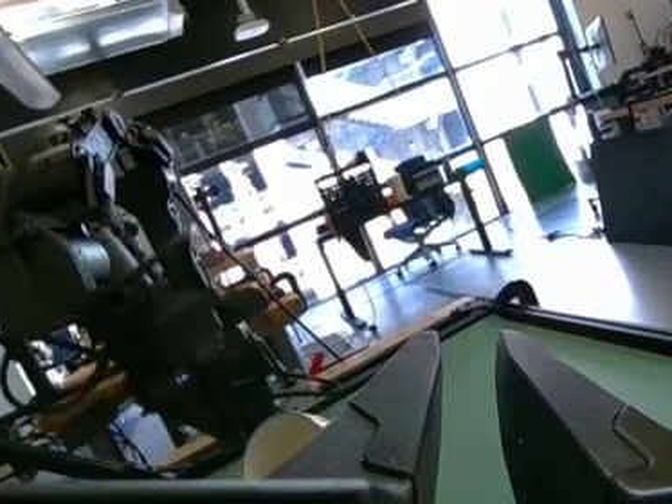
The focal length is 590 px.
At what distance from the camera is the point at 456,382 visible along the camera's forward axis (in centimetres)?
68.2

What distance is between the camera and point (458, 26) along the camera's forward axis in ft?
12.957

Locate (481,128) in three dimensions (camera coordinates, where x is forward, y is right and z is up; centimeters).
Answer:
(399.1, 102.2, 86.3)

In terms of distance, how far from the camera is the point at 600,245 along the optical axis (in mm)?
3215

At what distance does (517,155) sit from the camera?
11.269ft

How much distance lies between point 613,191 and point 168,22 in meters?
2.814

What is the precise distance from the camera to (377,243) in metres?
3.725

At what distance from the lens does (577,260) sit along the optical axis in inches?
123.79

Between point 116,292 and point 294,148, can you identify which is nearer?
point 116,292

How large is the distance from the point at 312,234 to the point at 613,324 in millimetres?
3412

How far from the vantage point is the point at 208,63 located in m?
3.915

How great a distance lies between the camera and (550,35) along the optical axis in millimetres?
3918

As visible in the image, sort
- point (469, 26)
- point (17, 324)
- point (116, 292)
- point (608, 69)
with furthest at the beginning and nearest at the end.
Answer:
point (469, 26)
point (608, 69)
point (116, 292)
point (17, 324)

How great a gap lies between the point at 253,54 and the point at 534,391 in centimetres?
410.8

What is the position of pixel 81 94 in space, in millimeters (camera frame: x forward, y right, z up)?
(3890, -1546, 974)

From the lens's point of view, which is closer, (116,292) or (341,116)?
(116,292)

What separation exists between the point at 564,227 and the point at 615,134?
0.638 m

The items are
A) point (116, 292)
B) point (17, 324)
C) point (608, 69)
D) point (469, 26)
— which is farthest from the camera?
point (469, 26)

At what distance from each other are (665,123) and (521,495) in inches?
124.56

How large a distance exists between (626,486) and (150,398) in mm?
471

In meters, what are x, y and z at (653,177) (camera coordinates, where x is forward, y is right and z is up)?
(2.735, 1.590, 0.380)

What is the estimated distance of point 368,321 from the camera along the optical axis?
357.2 centimetres

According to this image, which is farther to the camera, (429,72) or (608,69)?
(429,72)
